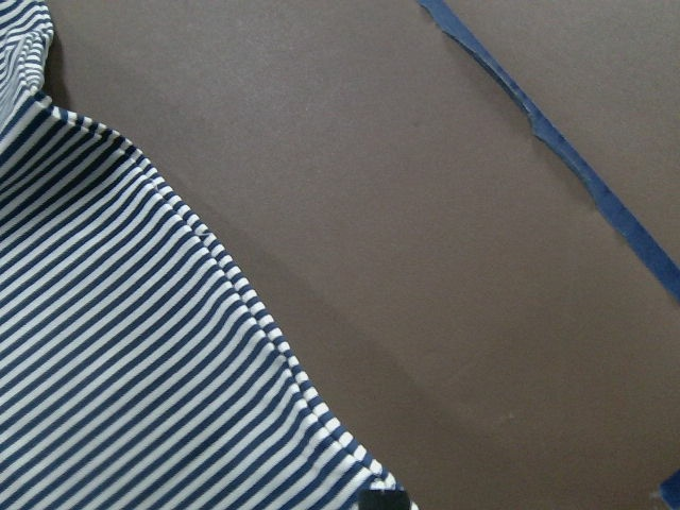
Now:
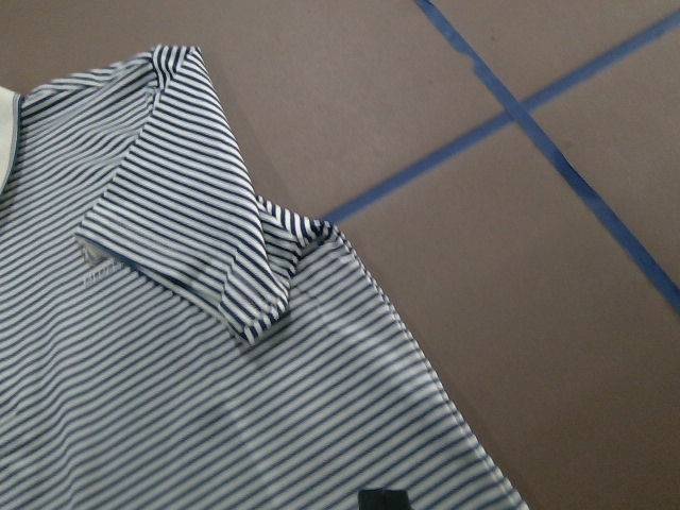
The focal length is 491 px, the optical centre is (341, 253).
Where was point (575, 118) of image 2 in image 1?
out of view
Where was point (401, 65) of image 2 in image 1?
out of view
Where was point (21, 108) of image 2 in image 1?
out of view
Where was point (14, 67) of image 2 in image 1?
out of view
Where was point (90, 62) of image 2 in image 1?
out of view
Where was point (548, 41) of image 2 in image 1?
out of view
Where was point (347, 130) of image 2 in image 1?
out of view
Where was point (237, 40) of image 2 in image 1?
out of view
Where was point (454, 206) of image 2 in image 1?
out of view
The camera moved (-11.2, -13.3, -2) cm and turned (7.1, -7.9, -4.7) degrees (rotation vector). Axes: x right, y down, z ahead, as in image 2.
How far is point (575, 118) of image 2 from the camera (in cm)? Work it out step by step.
Same point in image 1: out of view, so can't triangulate
Estimated depth ≈ 31.6 cm
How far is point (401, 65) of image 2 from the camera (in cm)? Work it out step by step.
Same point in image 1: out of view, so can't triangulate
Estimated depth ≈ 35.2 cm
